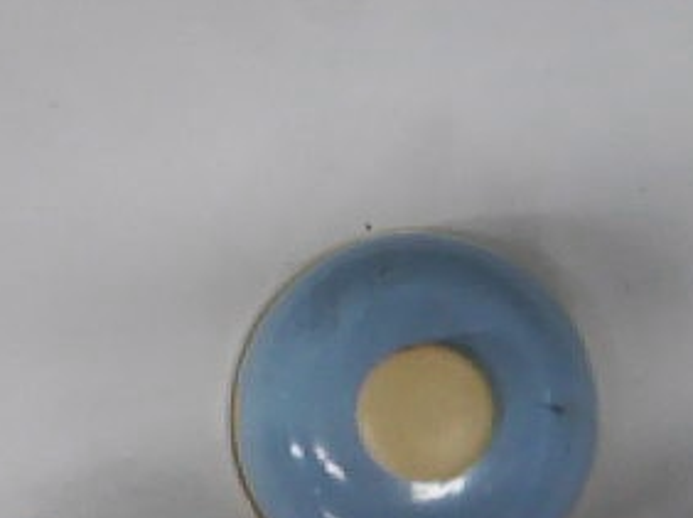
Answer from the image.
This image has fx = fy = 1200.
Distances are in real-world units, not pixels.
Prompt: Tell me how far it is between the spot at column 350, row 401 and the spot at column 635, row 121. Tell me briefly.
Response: Looks like 8 centimetres.

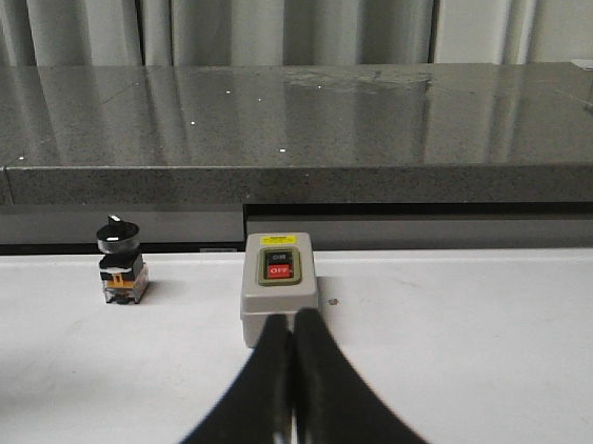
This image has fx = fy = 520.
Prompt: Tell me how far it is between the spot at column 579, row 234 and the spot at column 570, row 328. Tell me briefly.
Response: Looks like 16 centimetres.

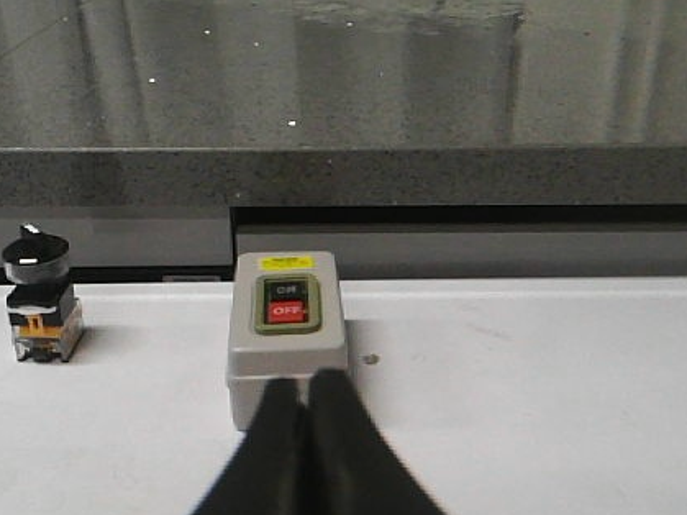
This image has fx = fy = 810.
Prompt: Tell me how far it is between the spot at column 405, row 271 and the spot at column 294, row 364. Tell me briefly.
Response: Looks like 19 centimetres.

